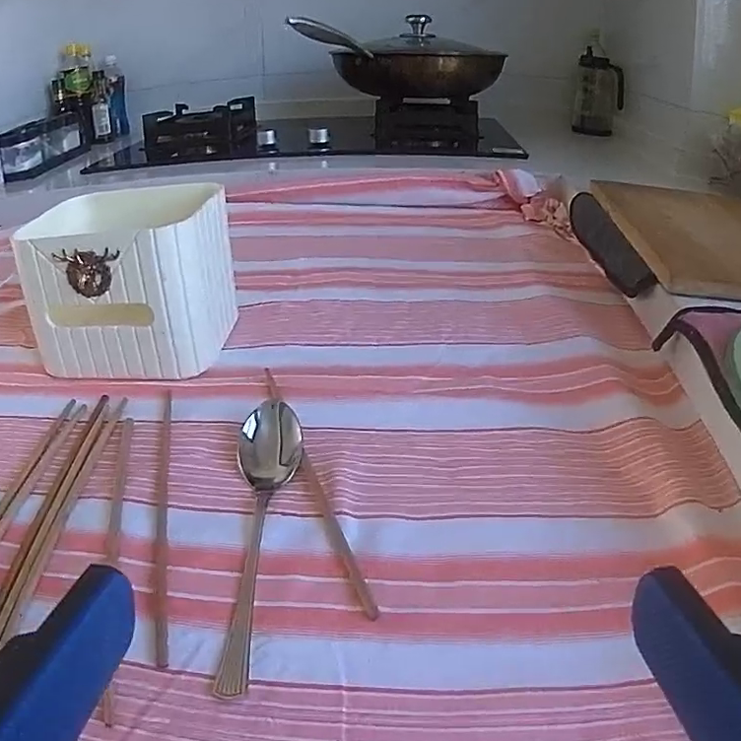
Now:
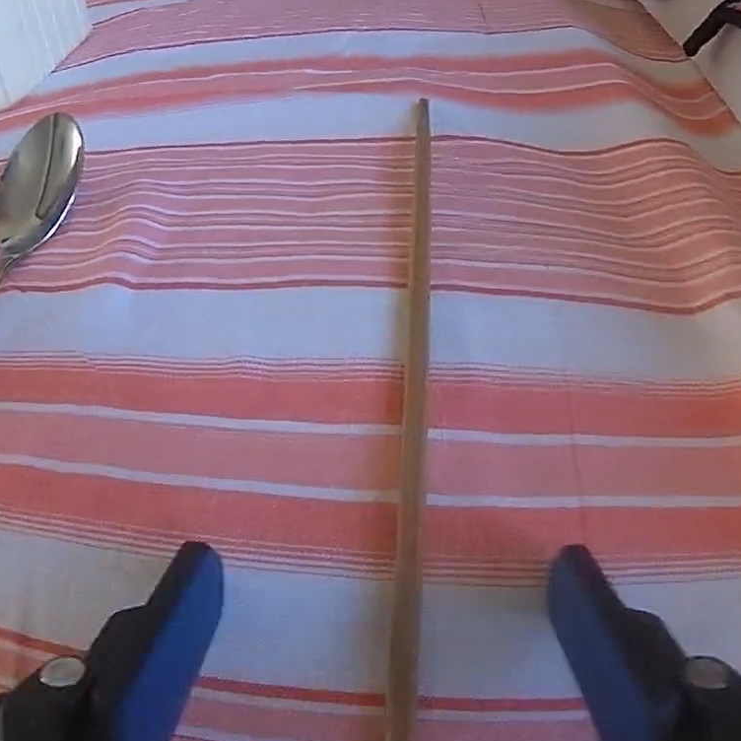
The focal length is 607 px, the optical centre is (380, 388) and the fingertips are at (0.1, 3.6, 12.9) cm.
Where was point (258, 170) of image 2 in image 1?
[410, 449]
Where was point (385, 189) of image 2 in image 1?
[488, 462]
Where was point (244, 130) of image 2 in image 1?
[392, 421]
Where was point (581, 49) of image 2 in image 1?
[589, 355]
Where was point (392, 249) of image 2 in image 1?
[501, 497]
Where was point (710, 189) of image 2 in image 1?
[665, 445]
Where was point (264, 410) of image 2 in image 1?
[453, 577]
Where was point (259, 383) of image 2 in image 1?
[447, 565]
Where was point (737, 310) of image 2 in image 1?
[678, 511]
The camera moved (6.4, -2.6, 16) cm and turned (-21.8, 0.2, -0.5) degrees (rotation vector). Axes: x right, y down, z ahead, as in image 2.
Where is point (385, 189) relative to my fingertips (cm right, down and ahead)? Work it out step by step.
Same point in image 1: (488, 462)
Lens distortion: small
Without the rotation = (488, 462) rotated by (21.8, -0.2, 0.5) degrees = (489, 228)
Shift in x = 489 - 385 = 104 px
Pixels from centre = 489 - 380 = 109 px
Depth = (focal length × move right - pixels from centre × move ahead) / shift = (607 × 6.4 - 109 × 16) / 104 = (3884.8 - 1744) / 104 = 2140.8 / 104 = 20.6 cm
Right of the camera ≈ 0.2 cm
Down from the camera ≈ -7.0 cm
From the fingertips = (right, down, depth) - fingertips = (0.2, -7.0, 20.6) - (0.1, 3.6, 12.9) = (0.1, -10.6, 7.7) cm
Between the fingers? no
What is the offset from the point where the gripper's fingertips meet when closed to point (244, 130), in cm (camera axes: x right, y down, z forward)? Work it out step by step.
Same point in image 1: (392, 421)
Lens distortion: too large to triangulate
Estimated depth ≈ 22.6 cm
Right of the camera ≈ -5.5 cm
Down from the camera ≈ -10.5 cm
From the fingertips = (right, down, depth) - fingertips = (-5.5, -10.5, 22.6) - (0.1, 3.6, 12.9) = (-5.6, -14.1, 9.7) cm
Between the fingers? no
